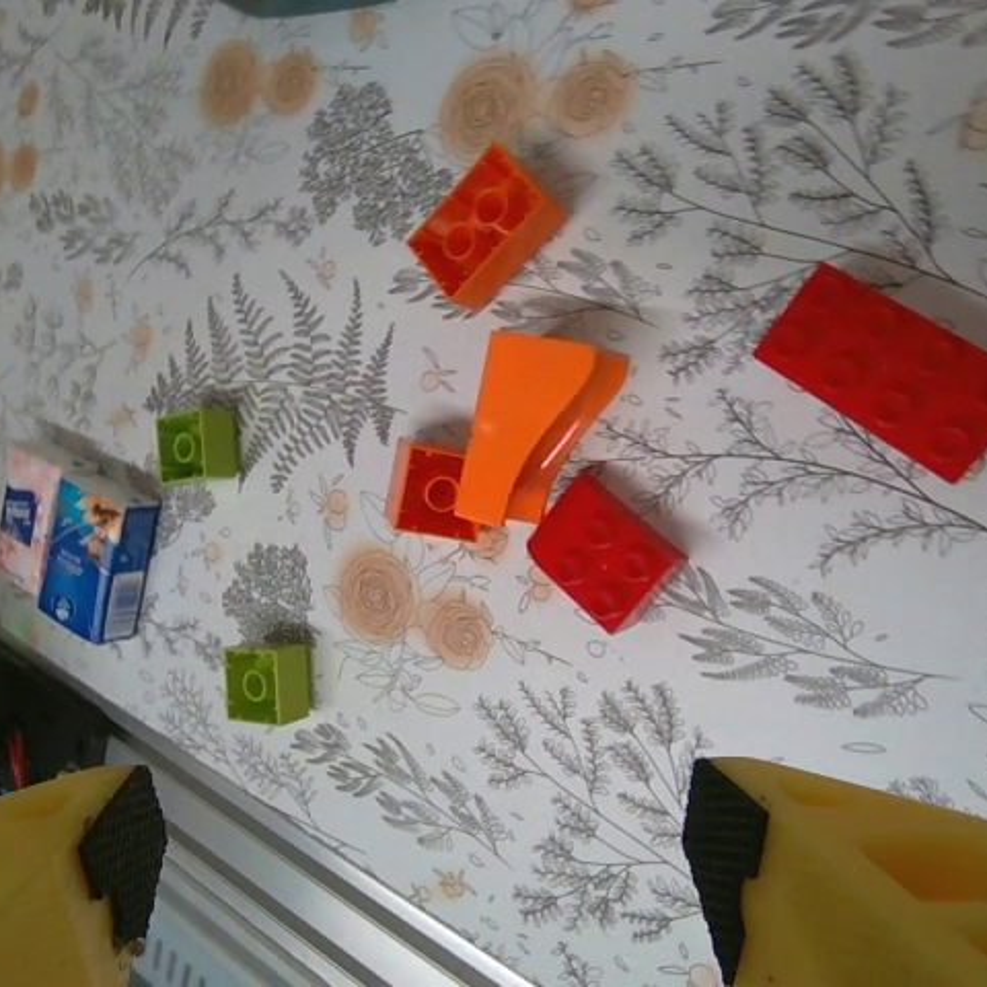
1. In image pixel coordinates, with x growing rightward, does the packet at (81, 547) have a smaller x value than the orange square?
yes
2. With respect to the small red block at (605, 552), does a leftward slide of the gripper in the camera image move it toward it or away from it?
away from it
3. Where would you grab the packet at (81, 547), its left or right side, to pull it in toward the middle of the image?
right
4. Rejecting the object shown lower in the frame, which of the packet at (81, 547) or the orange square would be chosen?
the orange square
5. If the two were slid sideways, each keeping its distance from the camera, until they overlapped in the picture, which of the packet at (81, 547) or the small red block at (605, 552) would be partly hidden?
the packet
